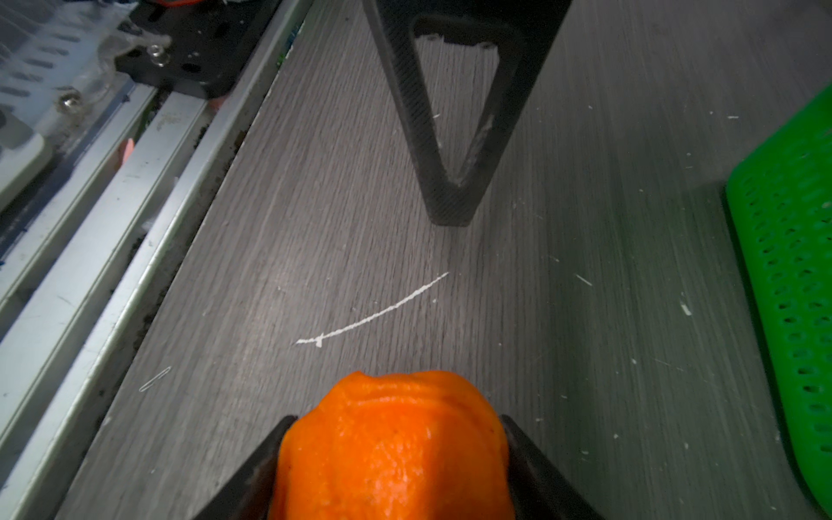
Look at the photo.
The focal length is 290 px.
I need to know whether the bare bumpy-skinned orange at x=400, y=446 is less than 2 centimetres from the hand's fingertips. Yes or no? no
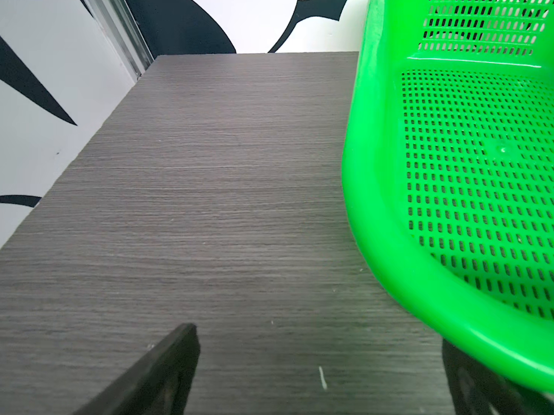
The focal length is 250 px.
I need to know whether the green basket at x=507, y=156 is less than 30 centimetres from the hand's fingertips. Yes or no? yes
